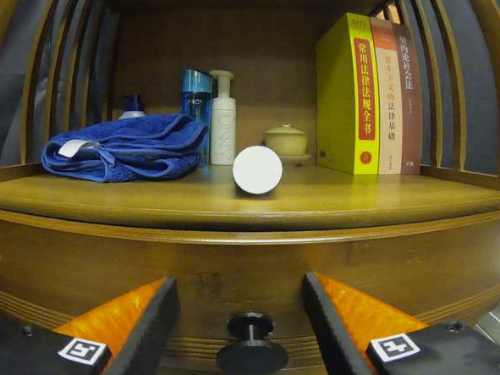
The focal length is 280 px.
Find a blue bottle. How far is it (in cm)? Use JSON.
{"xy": [195, 79], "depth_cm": 43.9}
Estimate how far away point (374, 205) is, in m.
0.18
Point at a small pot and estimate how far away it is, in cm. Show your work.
Pixel: (286, 138)
Edge pixels: (265, 139), (307, 139)
Size in the image = 307 - 265 = 42 px
Actual size ~ 6.9 cm
Depth = focal length * actual size / size in the image = 280 * 6.9 / 42 = 46.0 cm
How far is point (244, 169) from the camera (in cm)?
22.2
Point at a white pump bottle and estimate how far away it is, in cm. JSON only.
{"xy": [222, 124], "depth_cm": 47.2}
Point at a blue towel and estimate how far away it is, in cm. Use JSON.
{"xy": [146, 146], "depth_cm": 27.8}
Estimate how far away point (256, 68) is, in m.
0.52
